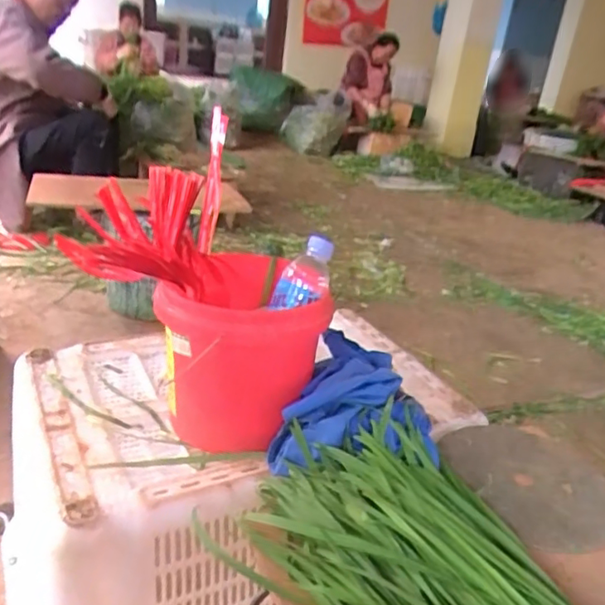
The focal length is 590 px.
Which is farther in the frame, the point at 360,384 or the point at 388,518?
the point at 360,384

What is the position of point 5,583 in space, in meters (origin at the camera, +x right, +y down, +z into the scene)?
(-0.448, 0.423, 0.884)

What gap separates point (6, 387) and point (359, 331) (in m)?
0.93

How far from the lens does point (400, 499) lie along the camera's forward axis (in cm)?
57.0

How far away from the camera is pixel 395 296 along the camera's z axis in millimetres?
2373

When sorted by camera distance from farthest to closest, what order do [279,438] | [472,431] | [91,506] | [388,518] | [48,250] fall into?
[48,250]
[472,431]
[279,438]
[91,506]
[388,518]

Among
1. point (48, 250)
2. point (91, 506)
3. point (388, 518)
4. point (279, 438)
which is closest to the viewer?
point (388, 518)

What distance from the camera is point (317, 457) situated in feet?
2.12

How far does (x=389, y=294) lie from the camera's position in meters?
2.38

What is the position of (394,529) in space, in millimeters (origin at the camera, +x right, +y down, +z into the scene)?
(82, 203, 525)

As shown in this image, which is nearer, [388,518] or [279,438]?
[388,518]

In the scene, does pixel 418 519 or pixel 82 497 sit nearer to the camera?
pixel 418 519

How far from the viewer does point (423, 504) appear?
0.57m

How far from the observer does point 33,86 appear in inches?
80.27

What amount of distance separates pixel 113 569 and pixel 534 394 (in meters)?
1.43

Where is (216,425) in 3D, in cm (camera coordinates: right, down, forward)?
(-10.4, 15.0, 71.3)

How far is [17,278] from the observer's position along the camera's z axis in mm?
1960

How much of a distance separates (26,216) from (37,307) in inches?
26.00

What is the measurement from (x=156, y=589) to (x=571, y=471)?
50.3 centimetres

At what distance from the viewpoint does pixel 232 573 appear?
0.66 meters

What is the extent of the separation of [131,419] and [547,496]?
513mm

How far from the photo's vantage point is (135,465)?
670 millimetres

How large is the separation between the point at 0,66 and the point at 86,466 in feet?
6.30
